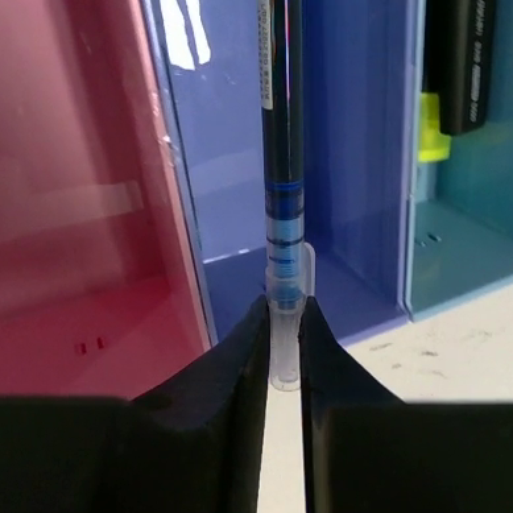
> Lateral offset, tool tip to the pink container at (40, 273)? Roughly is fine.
Just about 10 cm to the left.
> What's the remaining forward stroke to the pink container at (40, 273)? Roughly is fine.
Estimated 4 cm.
